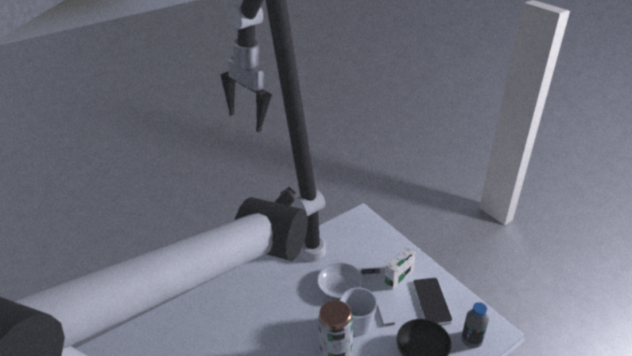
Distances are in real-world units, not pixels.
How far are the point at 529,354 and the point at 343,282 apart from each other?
927 mm

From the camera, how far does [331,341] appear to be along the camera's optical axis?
1049 millimetres

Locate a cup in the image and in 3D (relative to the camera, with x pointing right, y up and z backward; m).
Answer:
[359, 307], at (0.105, -0.312, -1.189)

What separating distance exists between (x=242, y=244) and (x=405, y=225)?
1613 mm

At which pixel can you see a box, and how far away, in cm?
[399, 267], 123.5 cm

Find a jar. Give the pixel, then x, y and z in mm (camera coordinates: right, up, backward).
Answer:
[335, 331], at (41, -320, -1029)

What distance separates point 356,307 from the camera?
118.9 cm

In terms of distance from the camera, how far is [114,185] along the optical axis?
105.62 inches

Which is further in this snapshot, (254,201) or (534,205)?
(534,205)

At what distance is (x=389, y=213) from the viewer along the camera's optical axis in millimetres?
2405

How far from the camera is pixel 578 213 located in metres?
2.35

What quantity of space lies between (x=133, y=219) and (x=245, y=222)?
1.78 meters

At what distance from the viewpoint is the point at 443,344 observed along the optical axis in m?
1.11

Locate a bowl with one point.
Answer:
[424,342]

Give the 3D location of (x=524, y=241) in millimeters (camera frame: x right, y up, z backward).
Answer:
(942, -288, -2216)

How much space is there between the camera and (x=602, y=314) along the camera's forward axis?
1.89 metres

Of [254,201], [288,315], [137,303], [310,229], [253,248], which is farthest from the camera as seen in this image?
[310,229]

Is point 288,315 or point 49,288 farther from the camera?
point 288,315

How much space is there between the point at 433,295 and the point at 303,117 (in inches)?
21.53

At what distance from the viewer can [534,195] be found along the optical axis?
2.47 m

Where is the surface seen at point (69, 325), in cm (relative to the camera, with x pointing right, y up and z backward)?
(-28.9, -17.3, -58.9)
